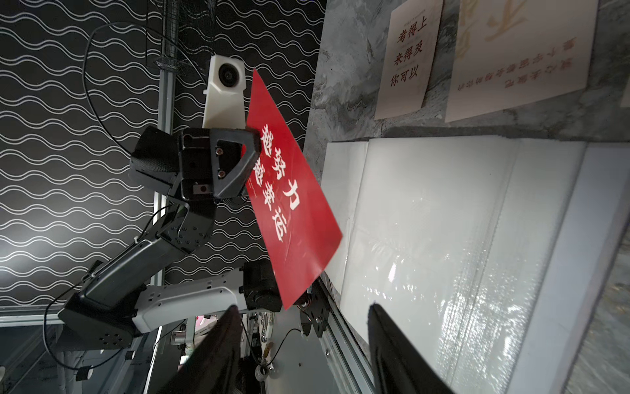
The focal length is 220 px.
Laterally, the pale card @ (414, 21) lies away from the gripper tips by 0.135 meters to the right.
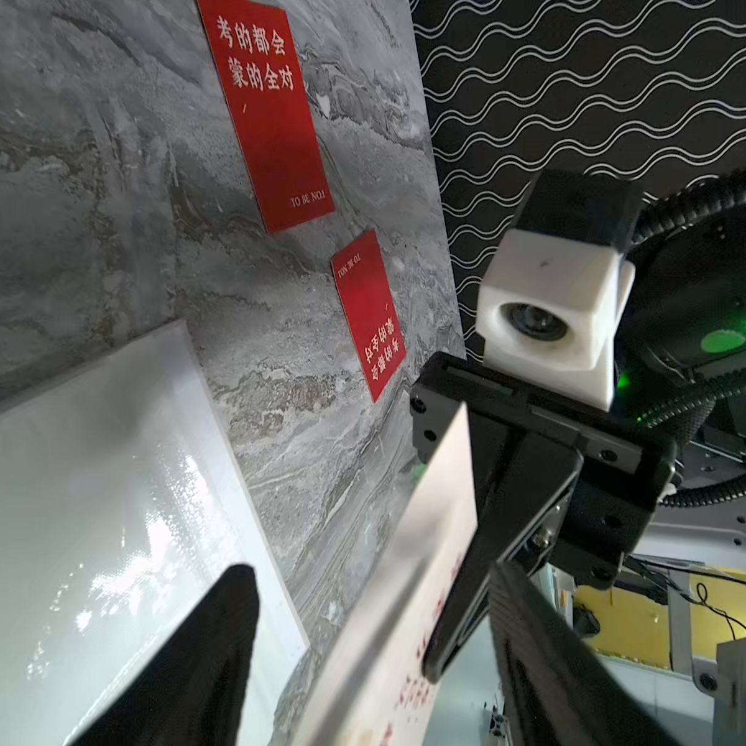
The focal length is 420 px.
Laterally, the card @ (359, 270) lies away from the gripper tips by 0.018 meters to the left.
